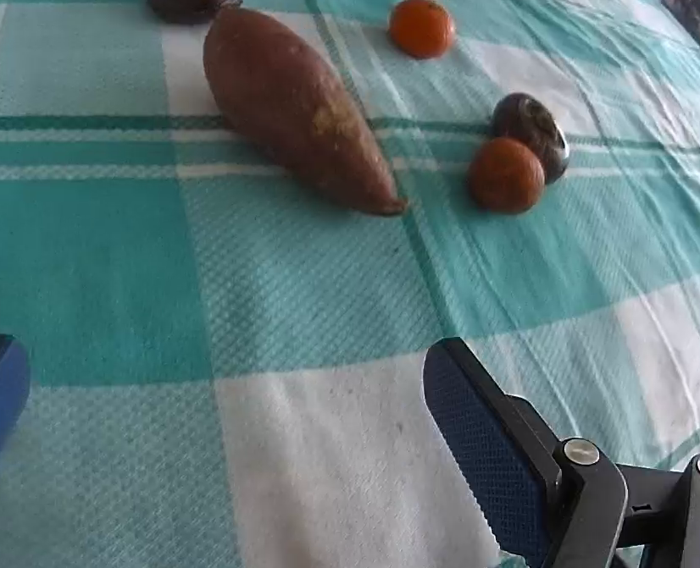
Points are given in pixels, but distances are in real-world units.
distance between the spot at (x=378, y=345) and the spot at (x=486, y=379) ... 67mm
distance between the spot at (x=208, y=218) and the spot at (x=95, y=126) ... 55mm
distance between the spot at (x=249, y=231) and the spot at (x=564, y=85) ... 246mm
